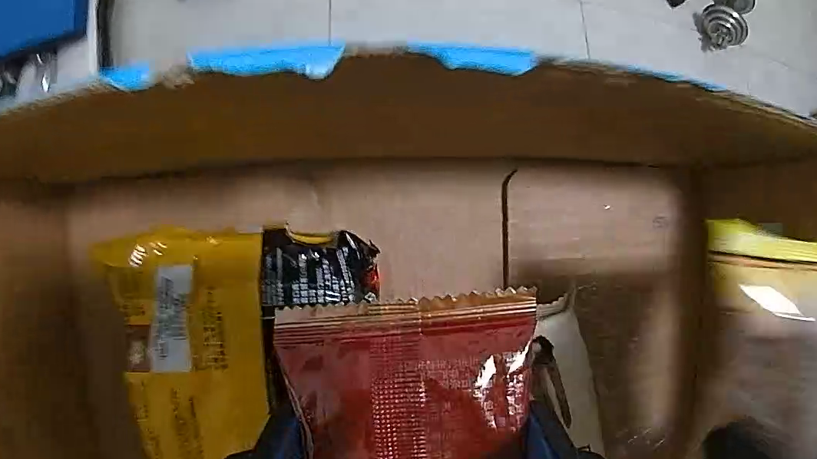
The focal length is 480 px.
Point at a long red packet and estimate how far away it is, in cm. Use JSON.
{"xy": [408, 395], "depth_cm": 10.4}
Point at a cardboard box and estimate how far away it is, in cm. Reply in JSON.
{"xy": [490, 170], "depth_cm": 19.5}
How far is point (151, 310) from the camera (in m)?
0.15
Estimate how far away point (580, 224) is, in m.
0.20
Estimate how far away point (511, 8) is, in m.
1.02
